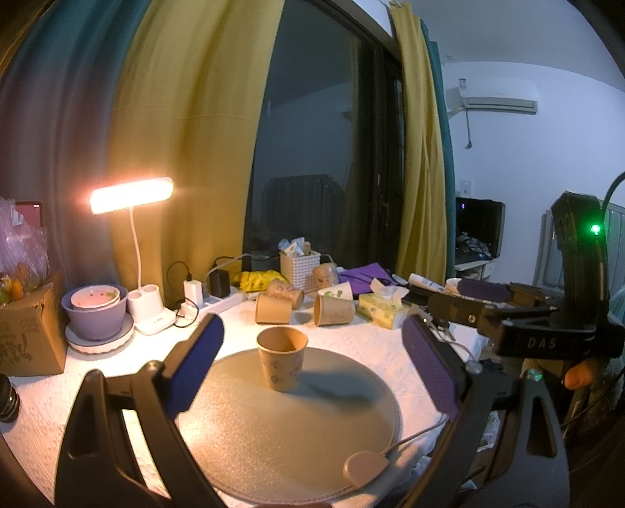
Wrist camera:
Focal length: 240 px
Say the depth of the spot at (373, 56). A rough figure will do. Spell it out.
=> one hundred ten centimetres
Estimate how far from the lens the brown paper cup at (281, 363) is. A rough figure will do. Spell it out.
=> twenty-nine centimetres
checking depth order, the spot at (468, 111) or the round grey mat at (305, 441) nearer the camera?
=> the round grey mat at (305, 441)
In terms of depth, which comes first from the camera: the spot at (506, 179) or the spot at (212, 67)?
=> the spot at (212, 67)
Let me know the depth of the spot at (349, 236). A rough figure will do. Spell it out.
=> one hundred forty centimetres
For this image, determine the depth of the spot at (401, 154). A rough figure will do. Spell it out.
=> one hundred twenty-one centimetres
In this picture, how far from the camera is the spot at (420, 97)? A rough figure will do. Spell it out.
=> one hundred five centimetres
